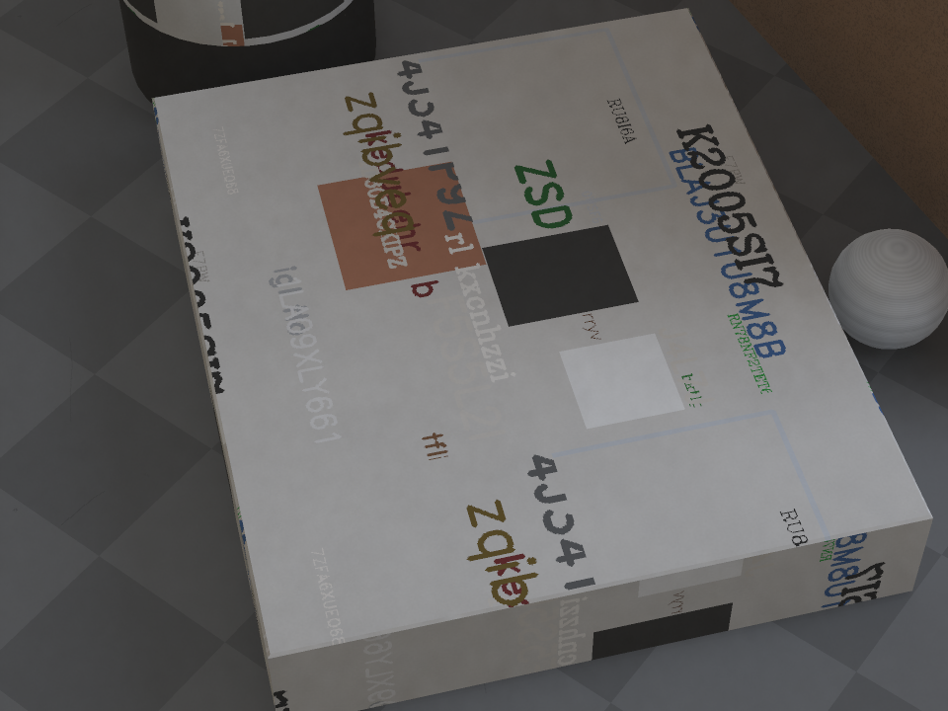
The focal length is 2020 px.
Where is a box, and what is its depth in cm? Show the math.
Position in the image: (520, 364)
Endpoints: (215, 412), (822, 287)
Size in the image = √((822 - 215)² + (412 - 287)²) = 620 px
Real size ≈ 18.2 cm
Distance = focal length × real size / size in the image = 2020 × 18.2 / 620 = 59.3 cm
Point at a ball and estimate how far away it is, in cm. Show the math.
Position in the image: (889, 288)
Endpoints: (888, 229), (888, 349)
Size in the image = 349 - 229 = 120 px
Real size ≈ 3.6 cm
Distance = focal length × real size / size in the image = 2020 × 3.6 / 120 = 60.6 cm
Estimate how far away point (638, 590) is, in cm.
53.6
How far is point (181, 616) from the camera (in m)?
0.569
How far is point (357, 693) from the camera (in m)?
0.541
